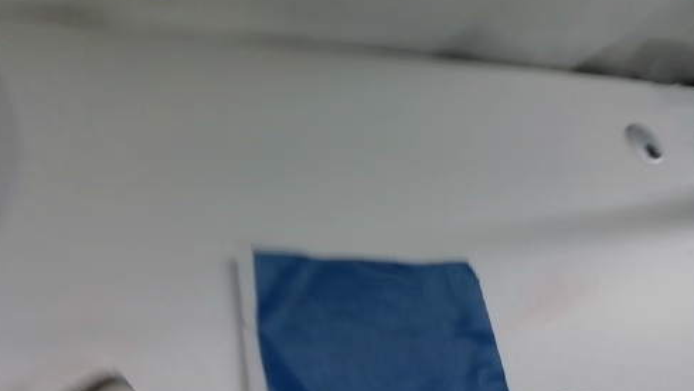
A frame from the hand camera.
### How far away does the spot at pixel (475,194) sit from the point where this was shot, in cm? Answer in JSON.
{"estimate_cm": 50.0}

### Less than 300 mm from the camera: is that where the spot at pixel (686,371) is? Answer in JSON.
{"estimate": false}

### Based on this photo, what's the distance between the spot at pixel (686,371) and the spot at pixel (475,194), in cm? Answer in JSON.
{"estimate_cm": 22.0}

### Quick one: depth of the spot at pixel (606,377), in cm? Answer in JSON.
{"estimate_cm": 47.3}

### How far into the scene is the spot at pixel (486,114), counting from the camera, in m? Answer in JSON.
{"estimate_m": 0.544}

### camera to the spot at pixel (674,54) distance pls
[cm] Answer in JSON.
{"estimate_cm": 72.3}

